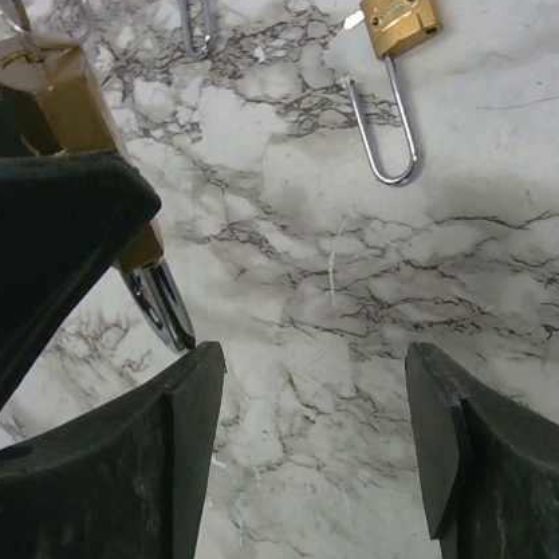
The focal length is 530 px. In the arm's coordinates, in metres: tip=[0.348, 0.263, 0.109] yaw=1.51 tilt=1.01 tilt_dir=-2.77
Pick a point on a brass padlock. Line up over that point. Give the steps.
Brass padlock: pixel (400, 15)
Spot straight below the gripper: (437, 328)
Gap right in the picture ≈ -0.008 m
Gap up in the picture ≈ 0.129 m
Picture right, in the arm's axes = (cos(yaw), sin(yaw)) = (cos(1.51), sin(1.51)) = (0.061, 0.998)
Picture up, in the arm's axes = (-sin(yaw), cos(yaw)) = (-0.998, 0.061)
Move = gap right × picture right + gap up × picture up = -0.008 × (0.061, 0.998) + 0.129 × (-0.998, 0.061) = (-0.129, 0.000) m
Goal = tip + move = (0.348, 0.263) + (-0.129, 0.000) = (0.219, 0.263) m
Length of the move = √((-0.129)² + 0.000²) = 0.129 m
Already lined up (within 0.02 m)? 0.129 ≥ 0.02, so no
